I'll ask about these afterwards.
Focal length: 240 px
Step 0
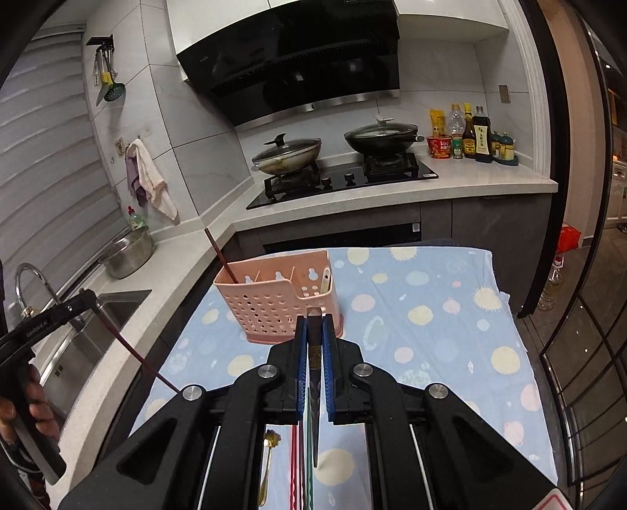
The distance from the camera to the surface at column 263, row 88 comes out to ninety-two centimetres.
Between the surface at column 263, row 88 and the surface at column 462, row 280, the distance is one hundred fourteen centimetres.
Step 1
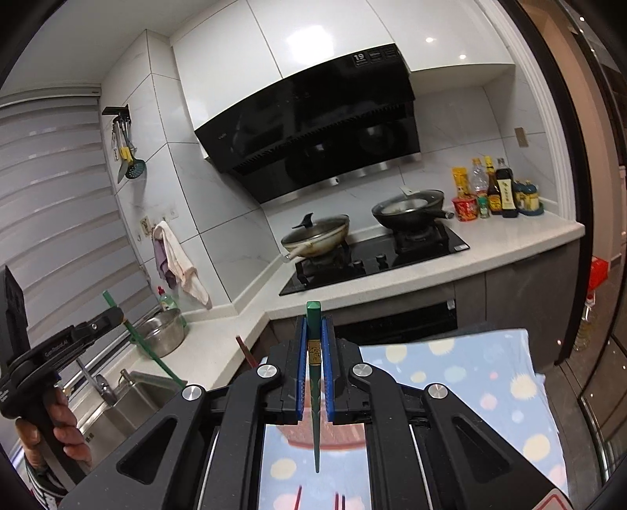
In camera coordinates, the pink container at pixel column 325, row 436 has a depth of thirty-three centimetres.
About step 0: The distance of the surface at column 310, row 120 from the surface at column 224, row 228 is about seventy-six centimetres.
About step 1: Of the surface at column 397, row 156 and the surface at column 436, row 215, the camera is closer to the surface at column 436, row 215.
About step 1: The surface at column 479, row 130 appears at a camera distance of ninety-three centimetres.
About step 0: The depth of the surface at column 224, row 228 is eighty-three centimetres.
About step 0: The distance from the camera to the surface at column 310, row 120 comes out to one hundred thirteen centimetres.
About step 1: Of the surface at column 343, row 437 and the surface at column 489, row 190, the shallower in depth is the surface at column 343, row 437.
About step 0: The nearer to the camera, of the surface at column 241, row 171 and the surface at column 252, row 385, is the surface at column 252, row 385.
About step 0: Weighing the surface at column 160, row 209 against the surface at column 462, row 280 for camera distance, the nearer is the surface at column 462, row 280.
